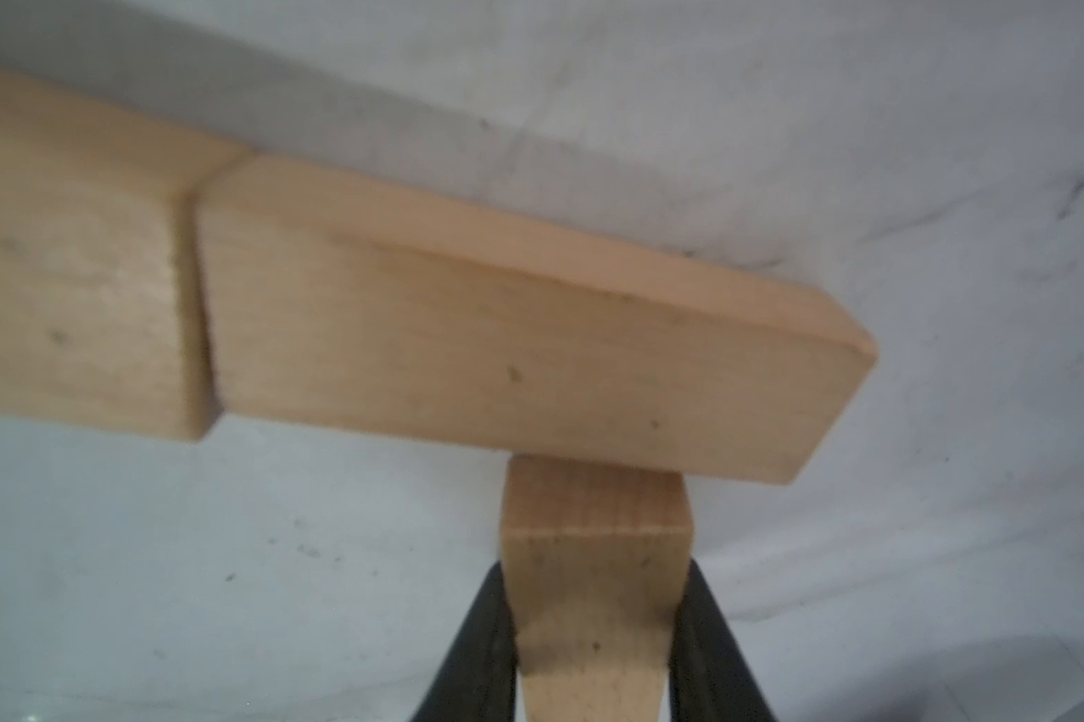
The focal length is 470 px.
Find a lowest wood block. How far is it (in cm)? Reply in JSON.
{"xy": [409, 312], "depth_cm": 4.8}
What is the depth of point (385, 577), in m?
0.09
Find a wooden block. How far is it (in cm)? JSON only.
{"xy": [74, 339], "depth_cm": 4.4}
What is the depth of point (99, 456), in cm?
6.7
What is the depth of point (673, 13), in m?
0.05
